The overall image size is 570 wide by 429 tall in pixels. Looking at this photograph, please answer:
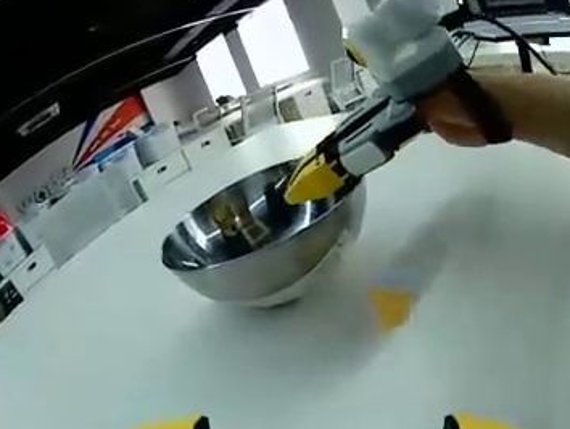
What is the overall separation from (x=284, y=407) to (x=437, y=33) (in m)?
0.279

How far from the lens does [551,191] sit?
0.950 ft

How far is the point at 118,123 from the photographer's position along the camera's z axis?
22.006ft

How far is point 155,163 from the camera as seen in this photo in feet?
7.836

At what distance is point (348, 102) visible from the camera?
345.7 cm

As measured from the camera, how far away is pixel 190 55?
6.292 m

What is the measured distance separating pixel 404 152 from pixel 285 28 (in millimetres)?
5335

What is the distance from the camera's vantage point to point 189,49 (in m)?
6.213

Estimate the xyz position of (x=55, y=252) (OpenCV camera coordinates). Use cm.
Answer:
(-93.9, 11.8, 114.7)

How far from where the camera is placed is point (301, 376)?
0.737ft

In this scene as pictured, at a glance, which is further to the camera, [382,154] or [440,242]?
[440,242]

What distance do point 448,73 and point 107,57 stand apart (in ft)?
19.079

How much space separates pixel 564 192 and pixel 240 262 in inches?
13.27

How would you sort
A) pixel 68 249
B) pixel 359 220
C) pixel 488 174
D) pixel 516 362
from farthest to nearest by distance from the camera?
pixel 68 249 > pixel 488 174 > pixel 359 220 > pixel 516 362

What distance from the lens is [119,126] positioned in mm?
6720

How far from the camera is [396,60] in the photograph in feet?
0.684

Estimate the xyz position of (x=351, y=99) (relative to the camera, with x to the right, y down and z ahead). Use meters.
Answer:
(0.689, -1.260, 3.494)

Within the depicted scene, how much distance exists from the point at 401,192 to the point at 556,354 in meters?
0.298

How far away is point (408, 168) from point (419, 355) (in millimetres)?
342

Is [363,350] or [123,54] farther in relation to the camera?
[123,54]

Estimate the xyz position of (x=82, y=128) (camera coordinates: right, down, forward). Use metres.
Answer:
(-4.603, -2.054, 6.568)

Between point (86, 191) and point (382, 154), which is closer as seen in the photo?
point (382, 154)

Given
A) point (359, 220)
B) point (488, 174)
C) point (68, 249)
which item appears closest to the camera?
point (359, 220)
